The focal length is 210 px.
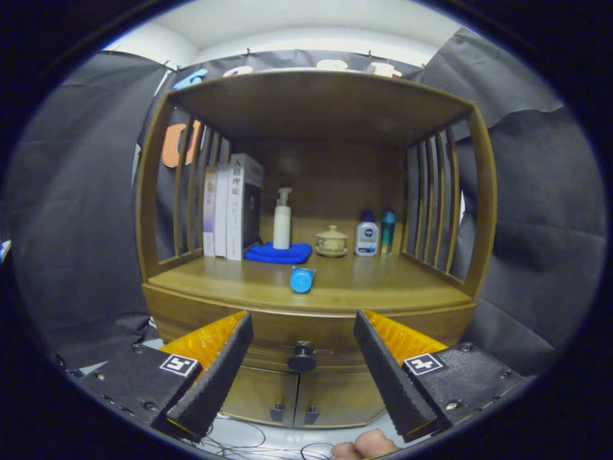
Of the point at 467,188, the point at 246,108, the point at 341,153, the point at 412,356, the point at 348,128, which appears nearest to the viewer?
the point at 412,356

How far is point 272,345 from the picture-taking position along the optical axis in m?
0.248

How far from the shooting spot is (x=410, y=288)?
309mm

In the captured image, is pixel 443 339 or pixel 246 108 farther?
pixel 246 108

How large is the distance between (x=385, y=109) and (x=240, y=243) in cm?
45.8

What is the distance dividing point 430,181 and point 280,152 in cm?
43.0

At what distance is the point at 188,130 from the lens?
0.342 m

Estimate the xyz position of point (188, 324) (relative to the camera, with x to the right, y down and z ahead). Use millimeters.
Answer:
(-188, 172, 252)

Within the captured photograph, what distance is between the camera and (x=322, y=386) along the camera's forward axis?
22.5cm

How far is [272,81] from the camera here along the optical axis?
0.242 m

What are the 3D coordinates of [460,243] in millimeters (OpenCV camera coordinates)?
(730, 71, 774)

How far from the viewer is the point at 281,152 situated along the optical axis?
57.6 centimetres

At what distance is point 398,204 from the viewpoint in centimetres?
57.1

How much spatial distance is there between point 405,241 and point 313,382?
19.07 inches

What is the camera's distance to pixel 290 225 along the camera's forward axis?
0.558m

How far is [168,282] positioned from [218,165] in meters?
0.320

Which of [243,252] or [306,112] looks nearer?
[306,112]

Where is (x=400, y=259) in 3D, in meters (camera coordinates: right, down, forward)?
(0.259, 0.091, 0.520)

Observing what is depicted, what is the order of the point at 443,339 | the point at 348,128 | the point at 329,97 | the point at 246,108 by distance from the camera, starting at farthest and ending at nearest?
1. the point at 348,128
2. the point at 246,108
3. the point at 329,97
4. the point at 443,339

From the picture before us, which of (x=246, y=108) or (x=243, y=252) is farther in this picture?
(x=243, y=252)

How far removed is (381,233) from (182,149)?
571mm

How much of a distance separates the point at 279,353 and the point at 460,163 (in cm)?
109.5

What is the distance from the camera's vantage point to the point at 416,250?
1.578 feet
